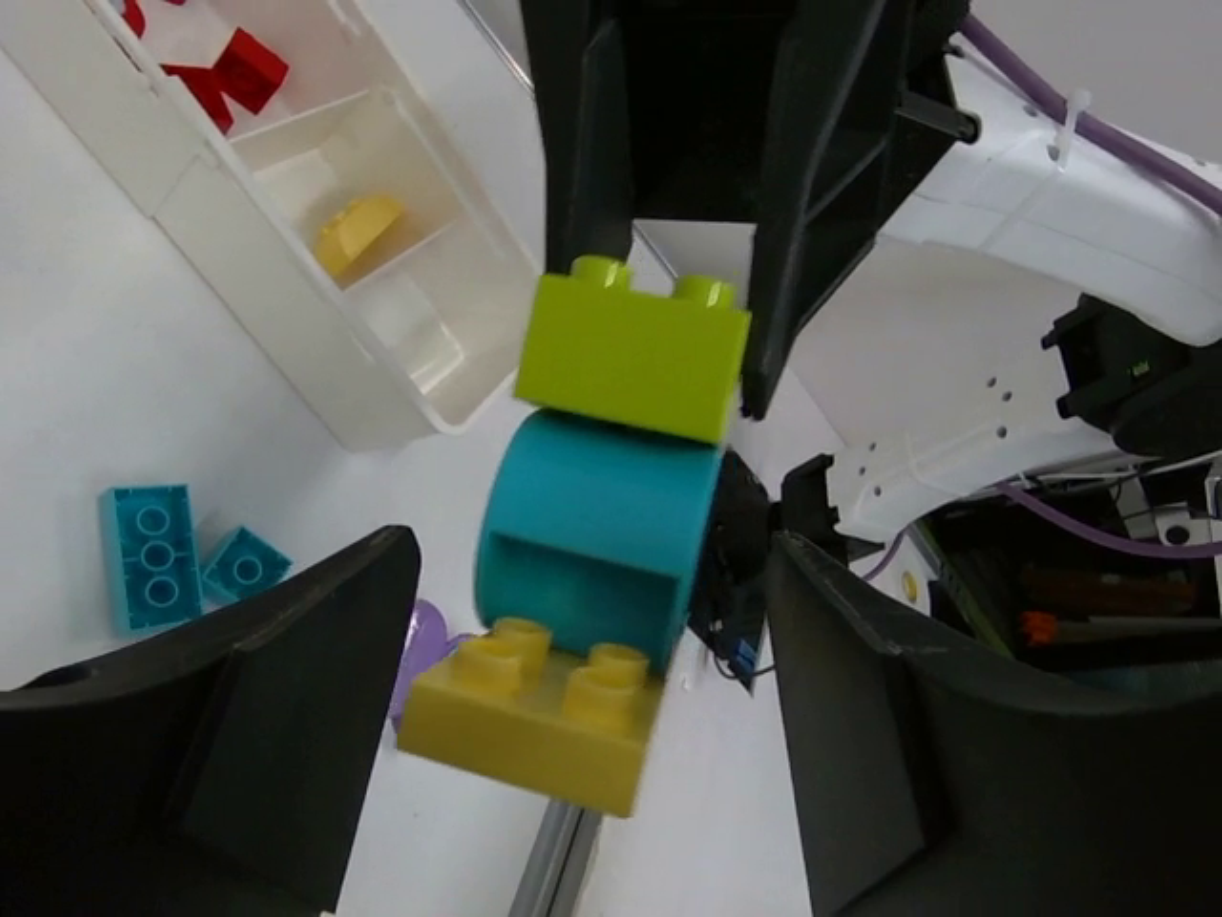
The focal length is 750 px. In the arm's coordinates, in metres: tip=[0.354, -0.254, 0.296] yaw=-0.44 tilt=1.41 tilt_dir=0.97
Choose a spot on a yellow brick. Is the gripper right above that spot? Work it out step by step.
Yellow brick: pixel (524, 715)
Spot straight below the gripper: (145, 699)
Offset right in the picture ≈ -0.034 m (measured parallel to the ground, though from here the point appears right of the landing spot)
Offset up in the picture ≈ -0.038 m
Picture right, in the arm's axes = (cos(yaw), sin(yaw)) = (cos(-0.44), sin(-0.44)) = (0.905, -0.426)
Picture up, in the arm's axes = (-sin(yaw), cos(yaw)) = (0.426, 0.905)
Move = offset right × picture right + offset up × picture up = -0.034 × (0.905, -0.426) + (-0.038) × (0.426, 0.905) = (-0.047, -0.020) m
Target = tip + move = (0.354, -0.254) + (-0.047, -0.020) = (0.307, -0.274) m
Length of the move = √((-0.047)² + (-0.020)²) = 0.051 m
Lined up (within 0.02 m)? 0.051 ≥ 0.02, so no
